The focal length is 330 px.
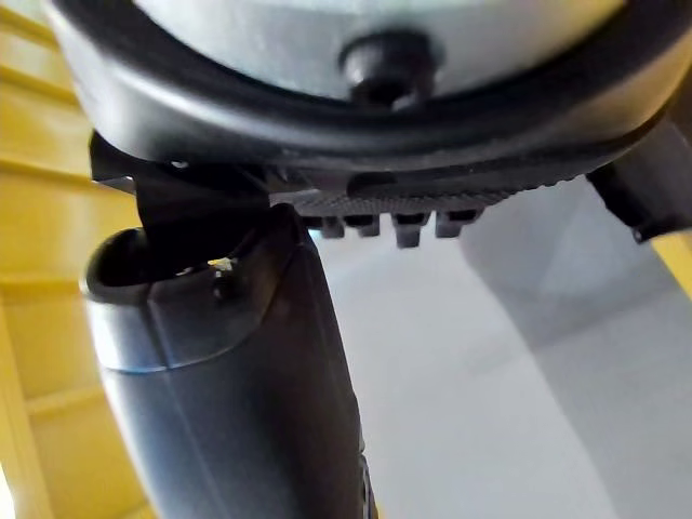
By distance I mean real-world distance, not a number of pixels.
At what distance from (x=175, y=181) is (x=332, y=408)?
0.062m

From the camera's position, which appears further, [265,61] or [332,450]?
[332,450]

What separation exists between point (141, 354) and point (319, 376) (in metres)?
0.036

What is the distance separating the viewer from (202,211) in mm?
70

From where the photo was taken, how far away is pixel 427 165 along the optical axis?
0.062m

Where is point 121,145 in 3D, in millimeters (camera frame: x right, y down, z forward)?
(-47, -24, 67)

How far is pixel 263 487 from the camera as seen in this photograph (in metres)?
0.065

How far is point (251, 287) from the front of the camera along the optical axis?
0.201ft

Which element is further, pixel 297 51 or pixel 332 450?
pixel 332 450

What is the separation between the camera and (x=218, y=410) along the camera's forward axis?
6.0 cm

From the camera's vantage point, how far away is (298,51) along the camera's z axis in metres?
0.051

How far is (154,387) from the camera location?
61mm

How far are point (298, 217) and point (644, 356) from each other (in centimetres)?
18.5

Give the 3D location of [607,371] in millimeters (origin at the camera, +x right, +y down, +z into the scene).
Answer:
(129, 55, 166)

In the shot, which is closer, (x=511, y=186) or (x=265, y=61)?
(x=265, y=61)

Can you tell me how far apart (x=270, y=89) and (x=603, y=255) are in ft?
0.601

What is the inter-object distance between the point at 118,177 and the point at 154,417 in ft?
0.165

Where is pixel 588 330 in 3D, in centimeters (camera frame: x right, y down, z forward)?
(12.2, 3.4, 17.0)

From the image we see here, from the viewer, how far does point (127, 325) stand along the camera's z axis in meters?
0.060

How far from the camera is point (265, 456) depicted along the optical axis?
6.4 centimetres

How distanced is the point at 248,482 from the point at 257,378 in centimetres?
2.2
